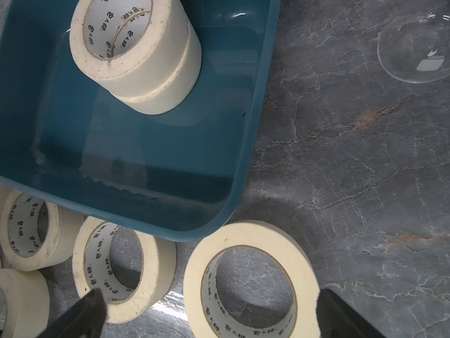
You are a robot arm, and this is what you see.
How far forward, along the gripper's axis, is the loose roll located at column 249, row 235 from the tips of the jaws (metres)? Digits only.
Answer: 0.081
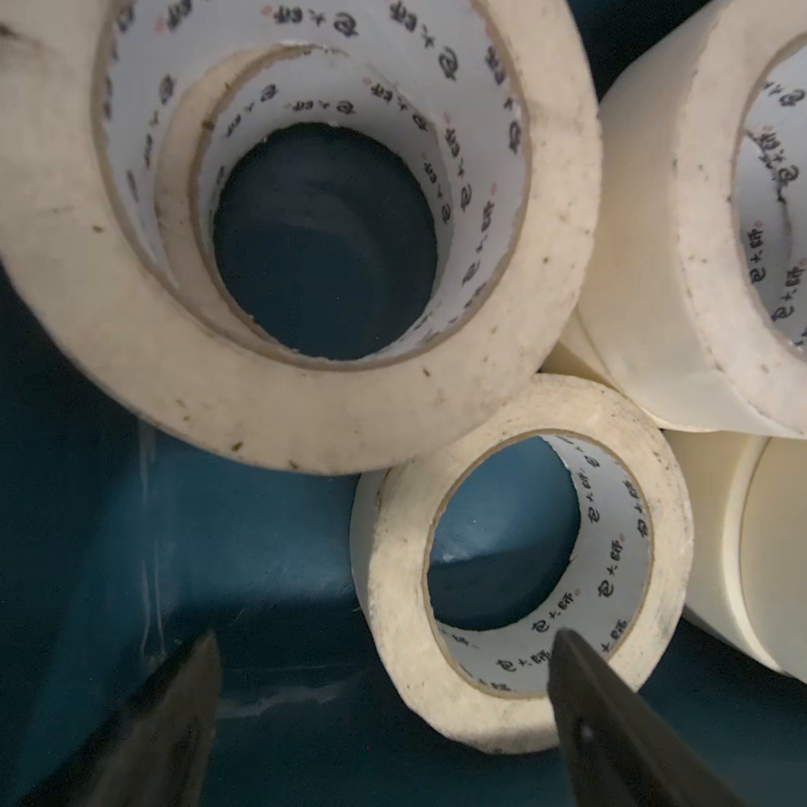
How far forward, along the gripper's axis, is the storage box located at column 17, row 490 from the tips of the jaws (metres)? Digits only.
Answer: 0.009
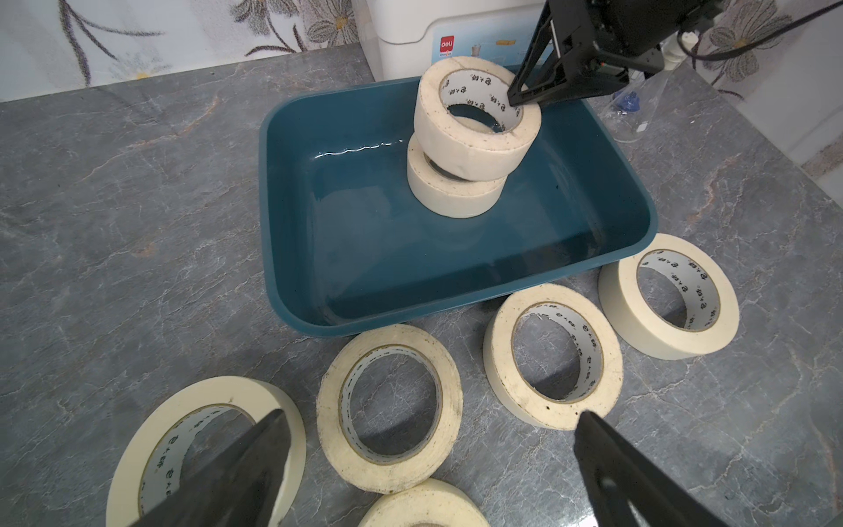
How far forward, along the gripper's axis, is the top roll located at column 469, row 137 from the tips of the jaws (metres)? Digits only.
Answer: 0.218
